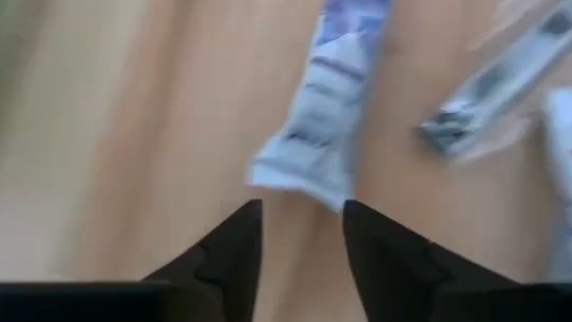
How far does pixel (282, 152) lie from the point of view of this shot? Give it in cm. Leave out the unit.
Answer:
10.9
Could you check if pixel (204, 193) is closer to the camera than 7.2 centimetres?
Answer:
no
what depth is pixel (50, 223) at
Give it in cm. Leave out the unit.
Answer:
14.0
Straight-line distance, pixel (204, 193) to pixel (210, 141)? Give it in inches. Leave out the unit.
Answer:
0.8
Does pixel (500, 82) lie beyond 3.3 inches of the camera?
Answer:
yes
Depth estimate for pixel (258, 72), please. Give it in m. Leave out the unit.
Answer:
0.138
